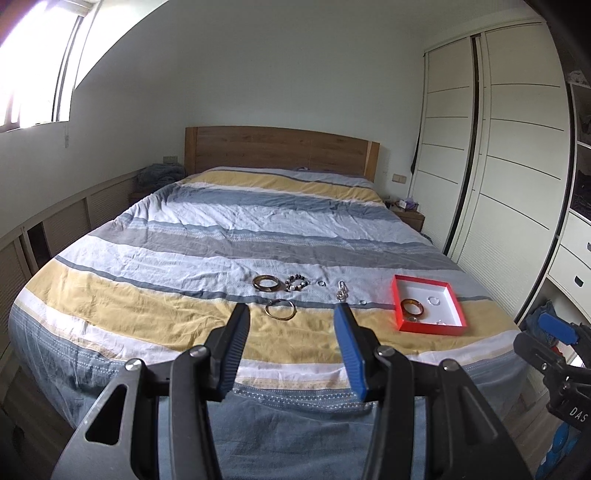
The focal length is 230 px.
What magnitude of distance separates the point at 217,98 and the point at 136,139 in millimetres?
858

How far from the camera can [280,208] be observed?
125.0 cm

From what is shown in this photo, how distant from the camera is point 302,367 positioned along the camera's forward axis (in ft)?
1.276

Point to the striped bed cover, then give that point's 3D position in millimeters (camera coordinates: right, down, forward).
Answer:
[222,229], at (-290, -79, 905)

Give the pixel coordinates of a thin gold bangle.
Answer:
(281, 309)

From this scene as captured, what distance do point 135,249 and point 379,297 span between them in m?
0.813

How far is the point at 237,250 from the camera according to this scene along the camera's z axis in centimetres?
76.0

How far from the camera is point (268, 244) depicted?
83.6 cm

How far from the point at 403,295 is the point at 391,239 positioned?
484 millimetres

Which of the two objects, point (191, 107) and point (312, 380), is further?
point (191, 107)

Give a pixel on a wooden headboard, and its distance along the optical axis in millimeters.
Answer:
(281,148), 1938 millimeters

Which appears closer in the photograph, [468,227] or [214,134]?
[468,227]

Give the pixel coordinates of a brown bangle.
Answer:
(265, 283)

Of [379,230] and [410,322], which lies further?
[379,230]

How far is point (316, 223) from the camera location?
1.115 metres

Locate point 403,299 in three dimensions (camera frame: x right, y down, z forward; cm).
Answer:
(32.8, 15.1, 60.5)

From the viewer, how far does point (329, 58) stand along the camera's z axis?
1605 mm

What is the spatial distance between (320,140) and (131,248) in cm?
181.5

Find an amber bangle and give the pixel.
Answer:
(414, 307)

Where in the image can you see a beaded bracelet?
(296,283)

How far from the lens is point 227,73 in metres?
1.615

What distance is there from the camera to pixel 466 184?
1.379m

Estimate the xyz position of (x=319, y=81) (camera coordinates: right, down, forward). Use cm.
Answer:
(25.4, -158.1, 171.1)
